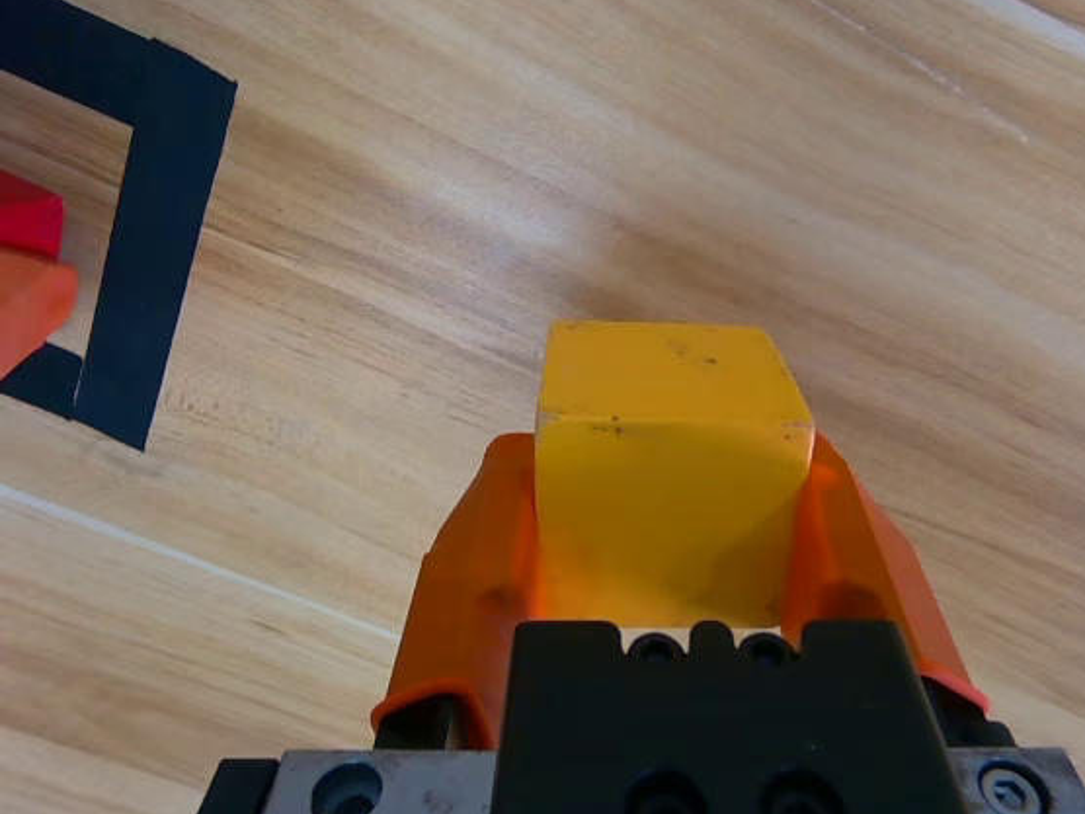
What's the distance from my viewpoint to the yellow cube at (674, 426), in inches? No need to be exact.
Roughly 4 in from the viewpoint.
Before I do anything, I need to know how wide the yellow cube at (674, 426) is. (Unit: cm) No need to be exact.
Around 4 cm across.
